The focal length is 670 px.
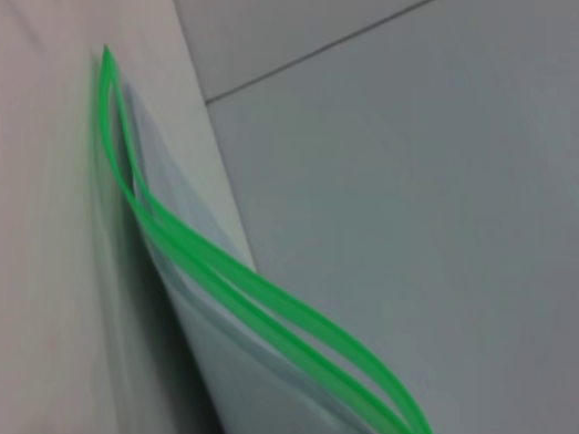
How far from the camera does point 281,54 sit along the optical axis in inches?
20.91

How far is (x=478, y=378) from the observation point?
443 mm

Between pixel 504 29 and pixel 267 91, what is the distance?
179 millimetres

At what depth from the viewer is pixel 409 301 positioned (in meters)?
0.462

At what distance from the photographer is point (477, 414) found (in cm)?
43.8

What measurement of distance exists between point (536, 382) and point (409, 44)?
0.827 feet

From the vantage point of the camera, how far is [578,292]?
0.436m

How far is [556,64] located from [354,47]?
144mm

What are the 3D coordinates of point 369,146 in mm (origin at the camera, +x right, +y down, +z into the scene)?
(59, -52, 494)

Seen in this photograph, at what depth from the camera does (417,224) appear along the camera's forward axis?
18.64 inches

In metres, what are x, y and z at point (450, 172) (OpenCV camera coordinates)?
(0.114, -0.032, 0.476)

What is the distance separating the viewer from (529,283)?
44.4cm

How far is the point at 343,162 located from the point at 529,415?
213 mm

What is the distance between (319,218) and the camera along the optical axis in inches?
19.44

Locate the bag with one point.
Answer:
(264,410)

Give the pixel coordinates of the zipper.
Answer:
(219, 279)
